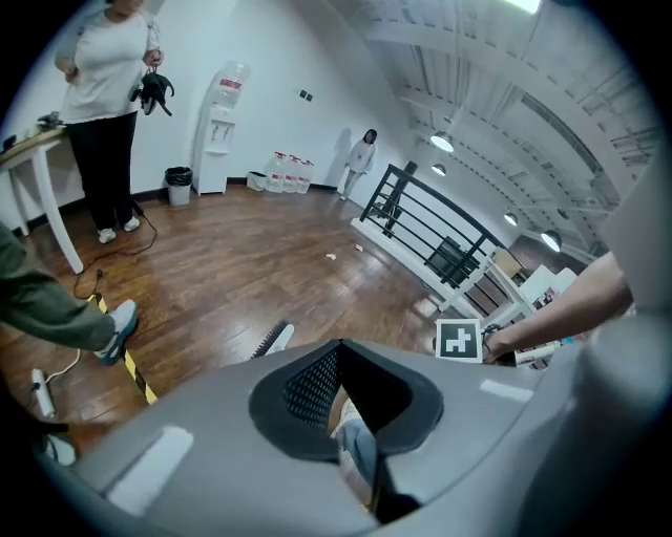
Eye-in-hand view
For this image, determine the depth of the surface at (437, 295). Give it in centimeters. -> About 182.8 cm.
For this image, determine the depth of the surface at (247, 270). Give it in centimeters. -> About 91.9 cm.
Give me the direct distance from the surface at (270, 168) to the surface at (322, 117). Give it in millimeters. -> About 1247 mm.
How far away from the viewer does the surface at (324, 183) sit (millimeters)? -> About 3152 mm.
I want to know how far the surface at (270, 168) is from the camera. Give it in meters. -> About 1.864 m.
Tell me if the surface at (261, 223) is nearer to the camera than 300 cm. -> Yes.
